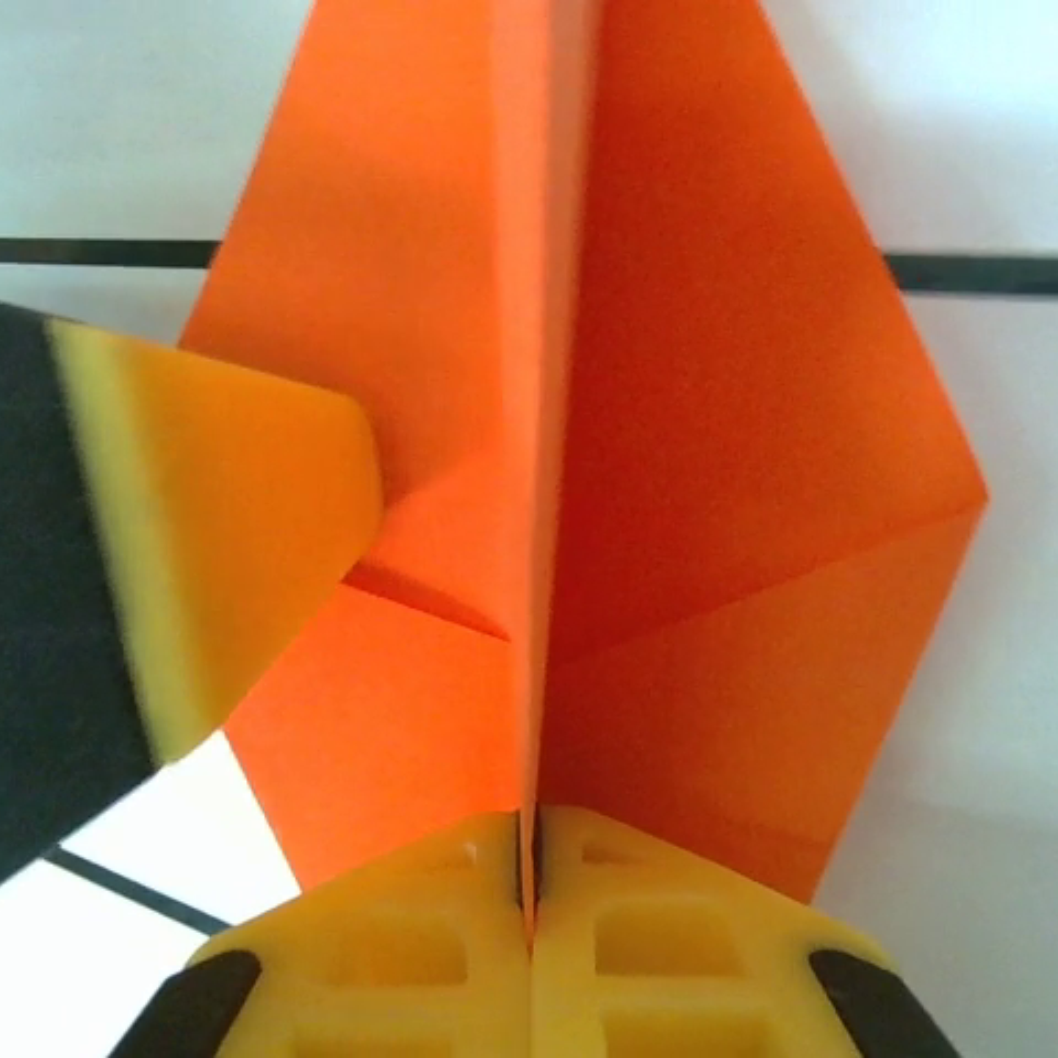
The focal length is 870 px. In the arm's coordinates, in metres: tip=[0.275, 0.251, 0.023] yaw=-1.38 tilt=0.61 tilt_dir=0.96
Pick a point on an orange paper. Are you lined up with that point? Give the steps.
Orange paper: pixel (558, 230)
Spot straight below the gripper: (572, 822)
Gap right in the image ≈ 0.001 m
Gap up in the image ≈ 0.068 m
Image right, in the arm's axes = (cos(yaw), sin(yaw)) = (cos(-1.38), sin(-1.38)) = (0.190, -0.982)
Image up, in the arm's axes = (-sin(yaw), cos(yaw)) = (0.982, 0.190)
Move = gap right × image right + gap up × image up = 0.001 × (0.190, -0.982) + 0.068 × (0.982, 0.190) = (0.067, 0.012) m
Target = tip + move = (0.275, 0.251) + (0.067, 0.012) = (0.342, 0.263) m
Distance to move = √(0.067² + 0.012²) = 0.068 m
Lined up (within 0.02 m)? 0.068 ≥ 0.02, so no
